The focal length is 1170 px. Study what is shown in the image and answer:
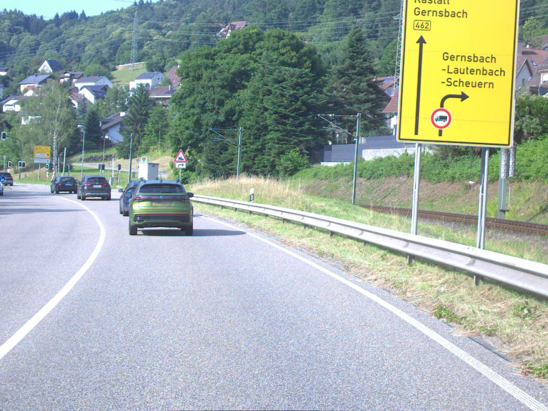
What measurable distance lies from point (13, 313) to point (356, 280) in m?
6.19

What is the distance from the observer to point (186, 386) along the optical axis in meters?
8.74

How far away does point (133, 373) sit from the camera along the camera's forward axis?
9.36 m

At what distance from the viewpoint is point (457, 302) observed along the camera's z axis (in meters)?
13.3

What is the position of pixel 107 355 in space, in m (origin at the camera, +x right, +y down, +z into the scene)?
(-1.46, 1.31, 10.25)

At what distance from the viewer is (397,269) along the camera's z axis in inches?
707

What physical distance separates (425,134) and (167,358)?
11319mm

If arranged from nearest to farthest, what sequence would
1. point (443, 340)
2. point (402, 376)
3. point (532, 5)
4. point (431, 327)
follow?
point (402, 376), point (443, 340), point (431, 327), point (532, 5)

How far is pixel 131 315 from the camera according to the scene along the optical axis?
1318 centimetres

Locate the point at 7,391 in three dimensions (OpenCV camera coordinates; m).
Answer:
(-1.94, 1.35, 8.52)

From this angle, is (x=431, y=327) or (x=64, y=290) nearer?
(x=431, y=327)

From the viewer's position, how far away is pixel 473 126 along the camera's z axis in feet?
67.3

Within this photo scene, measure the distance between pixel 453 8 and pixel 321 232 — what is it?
8664mm

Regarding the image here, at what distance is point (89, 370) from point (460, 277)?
6667 mm

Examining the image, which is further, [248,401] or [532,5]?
[532,5]

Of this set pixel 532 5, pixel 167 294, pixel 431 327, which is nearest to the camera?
pixel 431 327

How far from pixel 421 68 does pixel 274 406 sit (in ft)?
43.4

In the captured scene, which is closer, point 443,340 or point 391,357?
point 391,357

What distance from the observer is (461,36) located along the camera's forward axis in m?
20.5

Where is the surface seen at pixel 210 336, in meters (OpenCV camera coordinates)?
(-0.62, 1.28, 11.52)

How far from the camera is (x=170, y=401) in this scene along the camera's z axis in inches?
322

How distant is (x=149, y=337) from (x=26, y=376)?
235cm

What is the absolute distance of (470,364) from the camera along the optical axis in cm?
987
